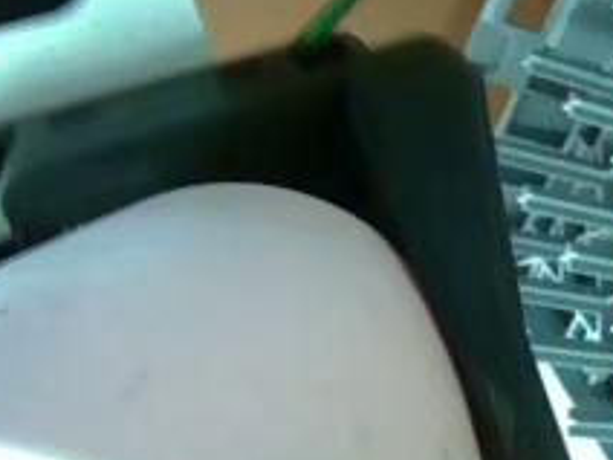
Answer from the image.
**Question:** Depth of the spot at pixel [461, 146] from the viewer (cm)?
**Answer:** About 13 centimetres

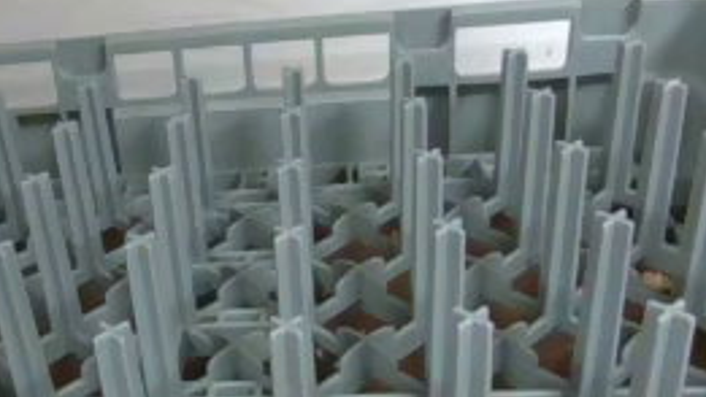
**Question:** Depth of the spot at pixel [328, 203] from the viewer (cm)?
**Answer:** About 49 centimetres

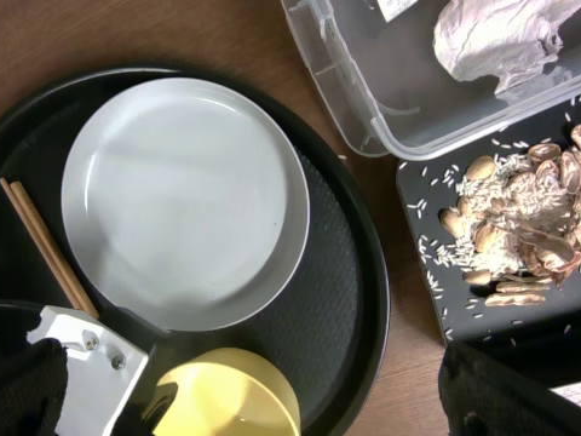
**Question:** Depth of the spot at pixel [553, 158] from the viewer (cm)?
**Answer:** About 28 centimetres

